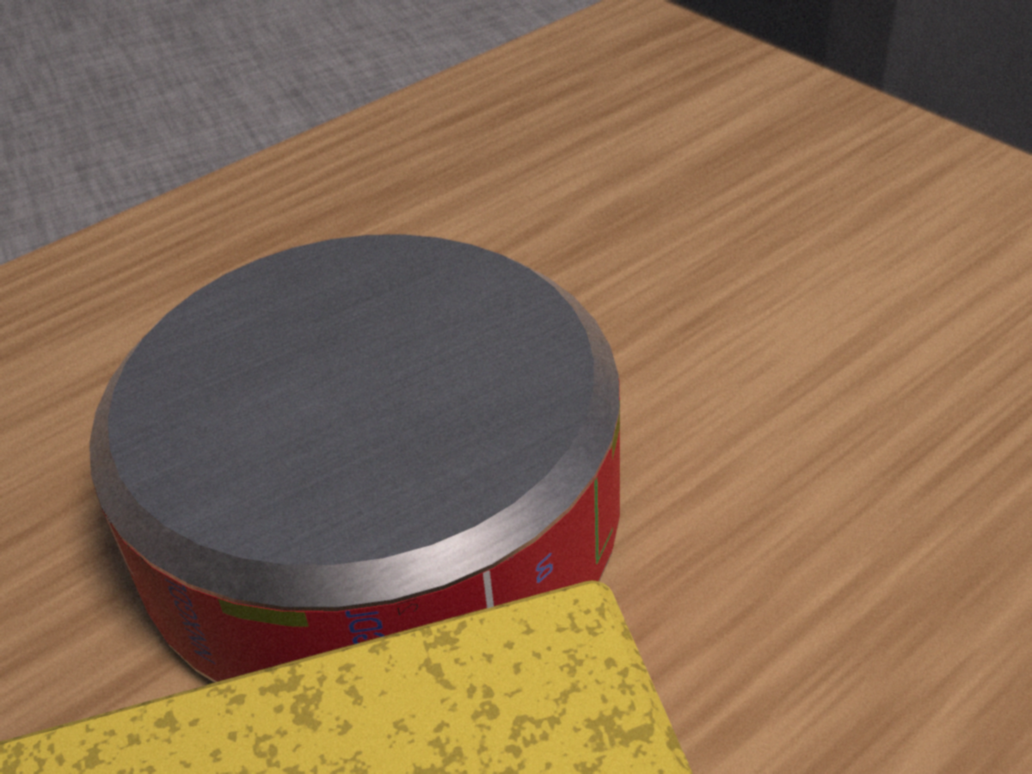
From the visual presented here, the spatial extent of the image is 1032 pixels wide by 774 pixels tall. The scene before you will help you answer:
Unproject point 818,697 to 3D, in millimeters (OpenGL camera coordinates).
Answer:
(46, -48, -181)

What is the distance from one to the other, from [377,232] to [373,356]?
9.3 centimetres

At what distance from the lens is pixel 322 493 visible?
0.170 metres

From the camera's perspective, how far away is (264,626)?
16.5 cm

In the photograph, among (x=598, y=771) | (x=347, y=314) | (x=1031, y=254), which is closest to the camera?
(x=598, y=771)

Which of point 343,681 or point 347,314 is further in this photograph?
point 347,314

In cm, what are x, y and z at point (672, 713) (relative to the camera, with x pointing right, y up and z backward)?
(2.4, -5.0, -18.0)

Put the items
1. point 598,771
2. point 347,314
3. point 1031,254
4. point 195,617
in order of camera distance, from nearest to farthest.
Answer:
1. point 598,771
2. point 195,617
3. point 347,314
4. point 1031,254

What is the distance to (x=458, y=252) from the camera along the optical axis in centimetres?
21.2

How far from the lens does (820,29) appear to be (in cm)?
217.5

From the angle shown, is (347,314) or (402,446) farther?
(347,314)

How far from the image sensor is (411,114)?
1.044 feet

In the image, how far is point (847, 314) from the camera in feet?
0.810

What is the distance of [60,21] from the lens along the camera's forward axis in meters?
0.375

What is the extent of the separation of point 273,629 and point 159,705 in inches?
0.84

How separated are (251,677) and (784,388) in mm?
124

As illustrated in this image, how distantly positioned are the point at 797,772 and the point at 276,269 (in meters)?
0.120

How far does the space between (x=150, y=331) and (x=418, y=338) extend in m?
0.046

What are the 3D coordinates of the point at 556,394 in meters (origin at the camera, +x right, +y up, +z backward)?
(0.006, -0.001, -0.183)

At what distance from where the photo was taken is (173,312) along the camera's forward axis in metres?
0.204

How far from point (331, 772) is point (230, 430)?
61mm

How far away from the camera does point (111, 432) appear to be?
182mm
